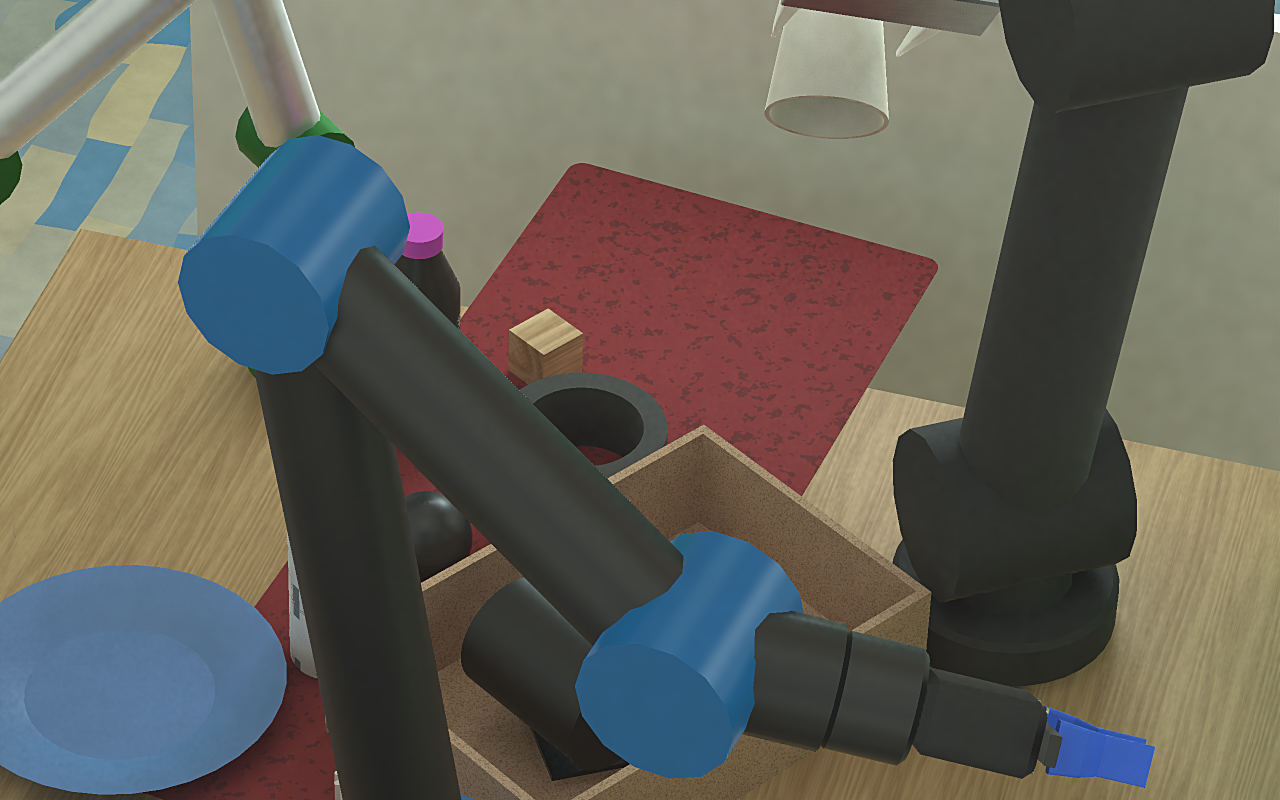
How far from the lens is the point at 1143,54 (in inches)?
101.81

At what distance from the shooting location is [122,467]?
3099mm

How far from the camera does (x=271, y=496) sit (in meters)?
3.082

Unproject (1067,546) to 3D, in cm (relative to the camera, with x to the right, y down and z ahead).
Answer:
(25.3, 8.7, 292.3)

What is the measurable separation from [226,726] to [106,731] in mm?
71

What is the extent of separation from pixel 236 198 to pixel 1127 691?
781 millimetres

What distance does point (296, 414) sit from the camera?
2.461 metres

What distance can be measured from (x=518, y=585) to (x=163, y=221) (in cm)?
167.5

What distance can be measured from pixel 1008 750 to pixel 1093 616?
611 mm

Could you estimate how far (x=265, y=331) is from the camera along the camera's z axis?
2.417 meters

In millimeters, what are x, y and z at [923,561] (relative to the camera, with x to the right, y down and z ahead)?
(170, 97, 2963)

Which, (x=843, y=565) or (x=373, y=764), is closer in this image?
(x=373, y=764)

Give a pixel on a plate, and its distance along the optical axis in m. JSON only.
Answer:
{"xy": [132, 679], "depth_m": 2.944}

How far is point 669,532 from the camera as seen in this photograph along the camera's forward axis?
3054mm

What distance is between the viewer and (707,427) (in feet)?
9.937

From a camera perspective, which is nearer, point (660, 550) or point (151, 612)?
point (660, 550)

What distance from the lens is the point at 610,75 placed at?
3.394m
